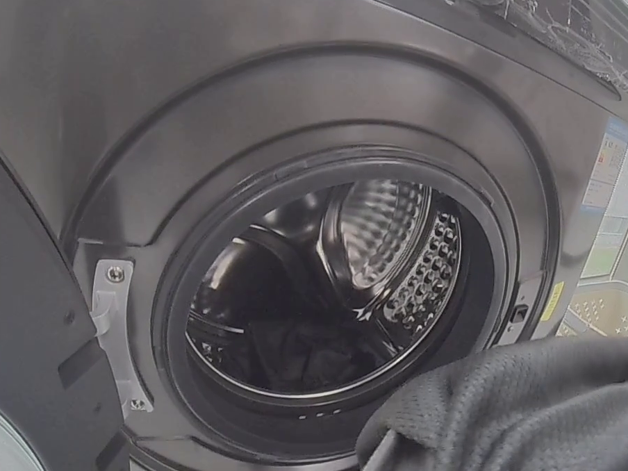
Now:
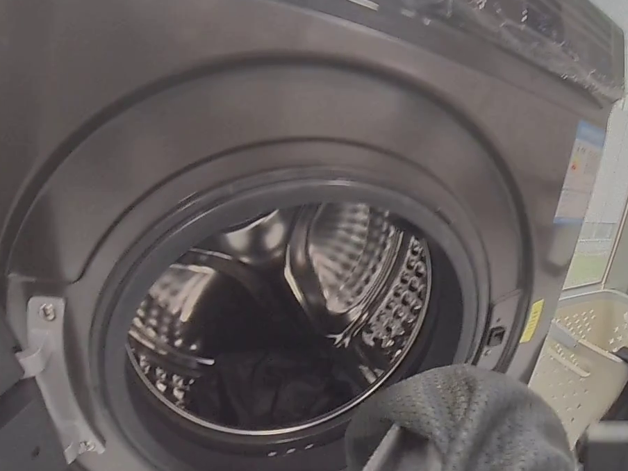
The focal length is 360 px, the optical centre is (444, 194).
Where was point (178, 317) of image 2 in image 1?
[207, 285]
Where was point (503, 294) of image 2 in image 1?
[528, 274]
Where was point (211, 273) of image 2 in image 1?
[243, 244]
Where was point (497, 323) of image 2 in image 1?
[520, 301]
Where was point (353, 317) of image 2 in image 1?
[376, 292]
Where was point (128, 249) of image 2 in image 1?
[201, 216]
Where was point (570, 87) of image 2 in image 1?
[604, 86]
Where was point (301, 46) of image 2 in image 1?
[375, 37]
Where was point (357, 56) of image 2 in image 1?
[423, 49]
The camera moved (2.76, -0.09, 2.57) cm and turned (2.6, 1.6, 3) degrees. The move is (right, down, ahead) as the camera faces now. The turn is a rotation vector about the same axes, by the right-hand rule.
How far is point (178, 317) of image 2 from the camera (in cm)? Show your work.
Same point in image 1: (207, 285)
Lens distortion: too large to triangulate
Depth by eye ≈ 43.3 cm
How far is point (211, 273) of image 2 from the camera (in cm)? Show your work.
Same point in image 1: (243, 244)
Lens distortion: too large to triangulate
Depth by eye ≈ 45.5 cm
